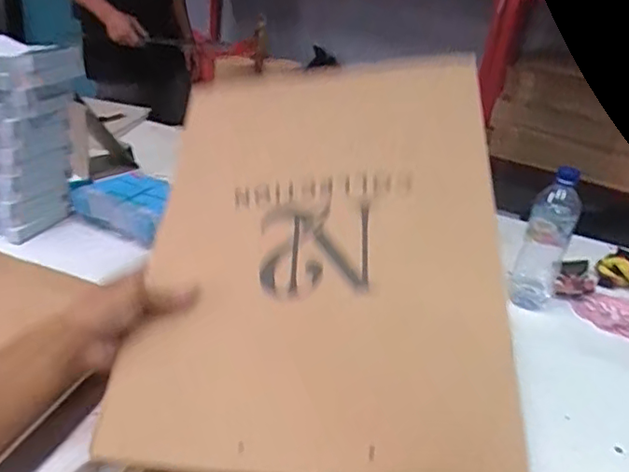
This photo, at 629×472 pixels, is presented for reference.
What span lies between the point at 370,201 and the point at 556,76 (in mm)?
1391

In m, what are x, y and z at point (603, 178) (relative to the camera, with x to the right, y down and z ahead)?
(0.882, -0.175, 1.734)

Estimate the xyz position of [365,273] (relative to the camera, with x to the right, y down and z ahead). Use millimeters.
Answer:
(46, 34, 517)

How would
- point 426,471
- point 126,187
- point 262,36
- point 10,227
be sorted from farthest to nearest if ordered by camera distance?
point 262,36 → point 126,187 → point 10,227 → point 426,471

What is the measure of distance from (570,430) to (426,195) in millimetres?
364

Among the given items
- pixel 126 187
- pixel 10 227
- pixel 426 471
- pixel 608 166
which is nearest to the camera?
pixel 426 471

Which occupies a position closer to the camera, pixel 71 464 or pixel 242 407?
pixel 242 407

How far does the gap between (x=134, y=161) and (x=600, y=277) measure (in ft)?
3.169

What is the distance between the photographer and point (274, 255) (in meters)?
0.546

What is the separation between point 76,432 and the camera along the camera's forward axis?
586 millimetres

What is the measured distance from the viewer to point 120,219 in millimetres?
973

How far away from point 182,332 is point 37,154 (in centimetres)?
55.8

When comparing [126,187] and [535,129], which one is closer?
[126,187]

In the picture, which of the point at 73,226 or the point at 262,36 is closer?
the point at 73,226

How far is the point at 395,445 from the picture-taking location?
44.7 centimetres

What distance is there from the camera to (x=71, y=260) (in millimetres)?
1011

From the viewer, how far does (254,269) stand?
21.44 inches

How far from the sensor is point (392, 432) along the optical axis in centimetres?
45.1

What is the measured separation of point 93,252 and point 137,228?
0.110m

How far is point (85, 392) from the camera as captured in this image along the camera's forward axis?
0.606 m

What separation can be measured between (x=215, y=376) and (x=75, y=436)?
0.204 m

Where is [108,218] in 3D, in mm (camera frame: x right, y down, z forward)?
(-354, -30, 976)

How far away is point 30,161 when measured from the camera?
35.49 inches
